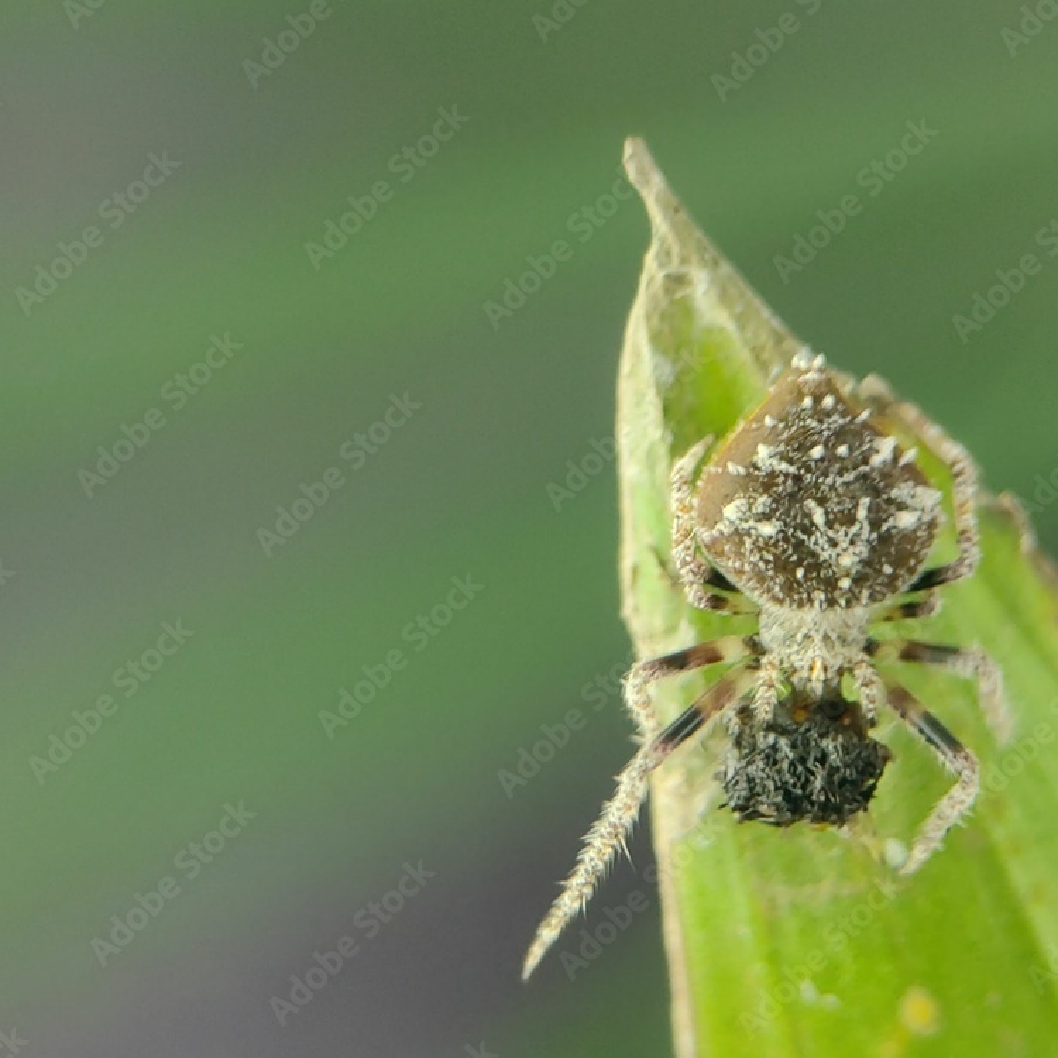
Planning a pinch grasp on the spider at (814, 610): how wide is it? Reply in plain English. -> 1.0 cm wide.
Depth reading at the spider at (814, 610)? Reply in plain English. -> It's roughly 3.7 cm from the lens.
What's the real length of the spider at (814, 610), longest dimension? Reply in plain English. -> I'd say 1.9 cm.
